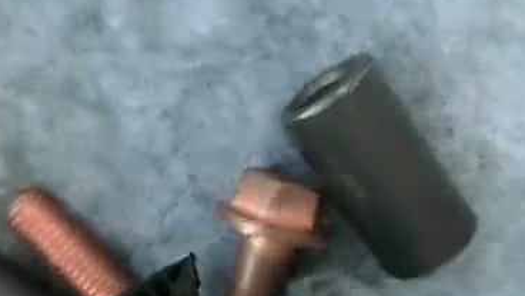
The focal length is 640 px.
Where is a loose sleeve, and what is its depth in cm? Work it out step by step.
Pixel: (378, 168)
Endpoints: (318, 76), (441, 265)
Apparent span = √((441 − 318)² + (265 − 76)²) = 225 px
Actual span ≈ 3.6 cm
Depth = focal length × actual span ÷ apparent span = 640 × 3.6 ÷ 225 = 10.2 cm
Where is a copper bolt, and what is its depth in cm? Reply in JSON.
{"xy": [271, 215], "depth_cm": 10.3}
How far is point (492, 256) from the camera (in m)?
0.12
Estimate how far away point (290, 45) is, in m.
0.11
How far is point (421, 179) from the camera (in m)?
0.10
